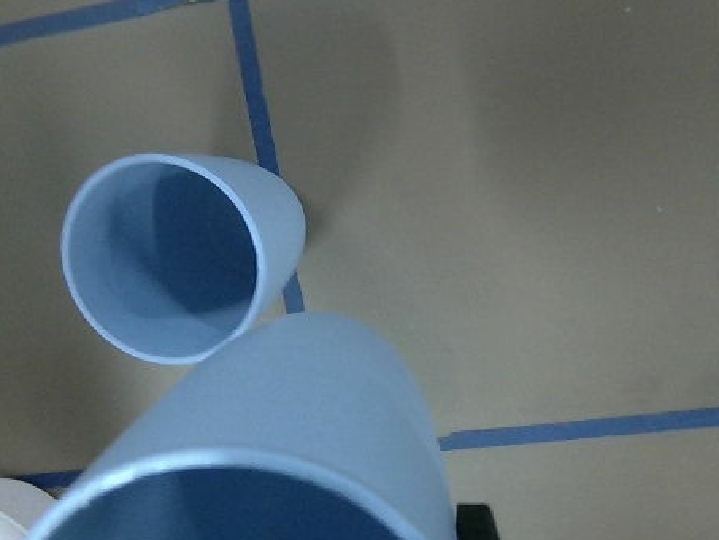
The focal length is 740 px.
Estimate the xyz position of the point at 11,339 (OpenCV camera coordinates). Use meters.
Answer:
(-0.192, 0.038, 0.417)

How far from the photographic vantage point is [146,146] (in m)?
0.380

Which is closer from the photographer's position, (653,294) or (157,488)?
(157,488)

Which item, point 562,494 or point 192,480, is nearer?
point 192,480

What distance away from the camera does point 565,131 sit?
1.116 feet

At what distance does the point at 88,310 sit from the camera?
0.921 feet

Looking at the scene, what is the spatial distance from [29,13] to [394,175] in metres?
0.200

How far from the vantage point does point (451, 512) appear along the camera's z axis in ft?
0.490

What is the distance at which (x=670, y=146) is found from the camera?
1.092ft

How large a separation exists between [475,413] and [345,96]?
171mm

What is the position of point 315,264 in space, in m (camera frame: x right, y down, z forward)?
(-0.022, -0.003, 0.375)

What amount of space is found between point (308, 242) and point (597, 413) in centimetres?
16.8

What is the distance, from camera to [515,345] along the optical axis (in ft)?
1.196

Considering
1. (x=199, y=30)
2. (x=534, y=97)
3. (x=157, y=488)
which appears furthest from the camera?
(x=199, y=30)

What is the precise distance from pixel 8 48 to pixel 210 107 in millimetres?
109

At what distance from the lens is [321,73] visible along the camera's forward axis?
0.356 metres

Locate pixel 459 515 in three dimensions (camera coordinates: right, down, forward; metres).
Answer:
(0.020, 0.050, 0.149)

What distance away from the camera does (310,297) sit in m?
0.379

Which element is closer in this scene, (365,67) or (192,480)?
(192,480)

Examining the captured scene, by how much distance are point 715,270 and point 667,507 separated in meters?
0.123

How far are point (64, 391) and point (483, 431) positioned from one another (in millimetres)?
232

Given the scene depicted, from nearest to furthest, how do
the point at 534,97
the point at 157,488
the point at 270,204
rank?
the point at 157,488
the point at 270,204
the point at 534,97

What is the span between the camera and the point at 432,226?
0.360 m
